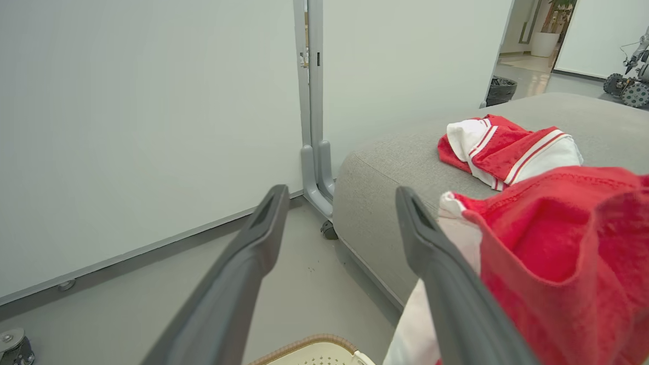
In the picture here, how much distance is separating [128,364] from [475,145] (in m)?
0.78

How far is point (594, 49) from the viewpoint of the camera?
8.797 feet

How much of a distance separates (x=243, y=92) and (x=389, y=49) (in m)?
0.49

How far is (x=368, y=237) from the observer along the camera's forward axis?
1.813ft

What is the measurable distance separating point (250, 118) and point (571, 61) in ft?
13.08

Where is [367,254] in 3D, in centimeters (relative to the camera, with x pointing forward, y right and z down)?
(57.1, 9.3, 15.3)

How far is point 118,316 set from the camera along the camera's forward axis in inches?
24.52

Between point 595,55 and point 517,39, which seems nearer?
point 595,55

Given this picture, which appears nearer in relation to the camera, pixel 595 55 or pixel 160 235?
pixel 160 235

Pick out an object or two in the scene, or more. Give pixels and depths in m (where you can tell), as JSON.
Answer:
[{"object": "garment", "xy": [558, 255]}, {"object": "seat", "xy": [388, 172], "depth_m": 0.512}]

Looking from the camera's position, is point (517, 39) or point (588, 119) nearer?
point (588, 119)

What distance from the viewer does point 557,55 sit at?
3.04 m

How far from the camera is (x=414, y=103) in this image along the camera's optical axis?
3.367 ft

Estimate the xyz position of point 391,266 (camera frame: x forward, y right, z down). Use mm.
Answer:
(505, 127, 159)

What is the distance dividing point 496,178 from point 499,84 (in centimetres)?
128.6

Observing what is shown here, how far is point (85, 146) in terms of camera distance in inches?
21.37

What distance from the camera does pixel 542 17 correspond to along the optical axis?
3.42 metres

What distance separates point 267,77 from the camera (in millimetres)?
686
